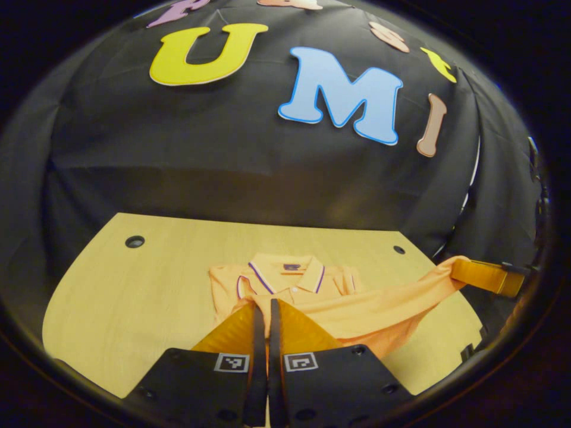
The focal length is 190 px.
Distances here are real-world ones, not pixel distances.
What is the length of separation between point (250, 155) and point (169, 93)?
1.130 feet

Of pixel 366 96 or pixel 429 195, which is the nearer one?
pixel 366 96

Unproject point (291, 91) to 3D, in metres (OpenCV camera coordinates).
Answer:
(0.028, -0.392, 0.435)

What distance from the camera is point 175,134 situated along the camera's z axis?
43.0 centimetres

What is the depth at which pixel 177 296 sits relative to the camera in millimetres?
295

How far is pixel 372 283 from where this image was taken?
445 millimetres

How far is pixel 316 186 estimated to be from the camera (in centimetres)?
58.7

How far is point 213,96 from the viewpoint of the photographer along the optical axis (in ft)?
1.34

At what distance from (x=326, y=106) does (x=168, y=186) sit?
54.3cm

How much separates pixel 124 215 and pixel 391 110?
3.272 ft

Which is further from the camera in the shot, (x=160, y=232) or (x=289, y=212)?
(x=289, y=212)

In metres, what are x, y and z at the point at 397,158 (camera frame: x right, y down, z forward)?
(0.420, -0.233, 0.591)

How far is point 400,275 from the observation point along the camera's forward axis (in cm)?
49.3

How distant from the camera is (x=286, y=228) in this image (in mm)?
620

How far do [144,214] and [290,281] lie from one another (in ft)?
1.74

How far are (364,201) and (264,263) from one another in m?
0.45

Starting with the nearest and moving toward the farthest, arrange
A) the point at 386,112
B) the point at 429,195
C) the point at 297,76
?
the point at 297,76
the point at 386,112
the point at 429,195

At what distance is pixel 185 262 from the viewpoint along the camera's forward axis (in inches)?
15.16

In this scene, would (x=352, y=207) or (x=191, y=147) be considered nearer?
(x=191, y=147)

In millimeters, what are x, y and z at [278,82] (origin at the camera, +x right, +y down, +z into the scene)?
(-7, -426, 420)

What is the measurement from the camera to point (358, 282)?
441 millimetres

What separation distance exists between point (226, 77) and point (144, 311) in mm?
673

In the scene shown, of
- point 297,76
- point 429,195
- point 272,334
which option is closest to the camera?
point 272,334
